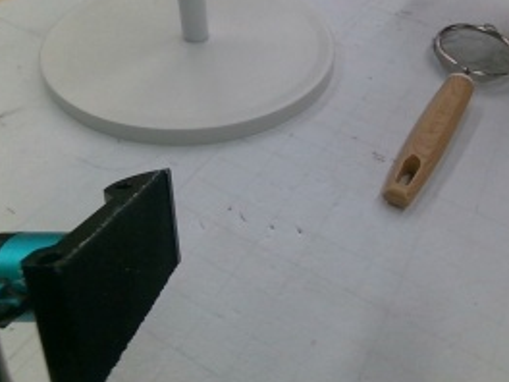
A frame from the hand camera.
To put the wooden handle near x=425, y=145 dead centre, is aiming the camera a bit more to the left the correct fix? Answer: no
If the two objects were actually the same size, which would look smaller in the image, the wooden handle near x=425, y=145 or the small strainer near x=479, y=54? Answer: the small strainer
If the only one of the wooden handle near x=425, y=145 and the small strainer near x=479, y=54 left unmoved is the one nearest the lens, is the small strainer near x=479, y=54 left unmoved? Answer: no
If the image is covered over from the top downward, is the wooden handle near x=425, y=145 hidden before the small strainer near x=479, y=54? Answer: no
